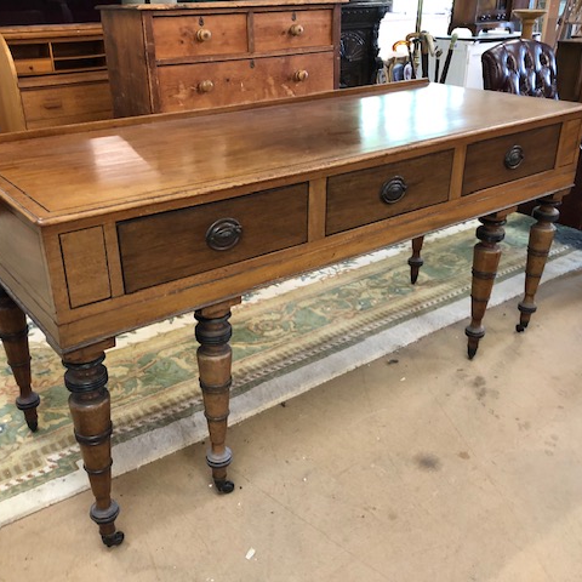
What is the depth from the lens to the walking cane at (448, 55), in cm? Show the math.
Opposite edges: (454, 32), (442, 83)
Real span parallel to the image plane ≈ 28.2 cm
Span in pixels = sqrt((454 - 442)^2 + (83 - 32)^2) = 52 px
Focal length ≈ 650 px
Depth = focal length * real span / span in pixels = 650 * 28.2 / 52 = 352.5 cm
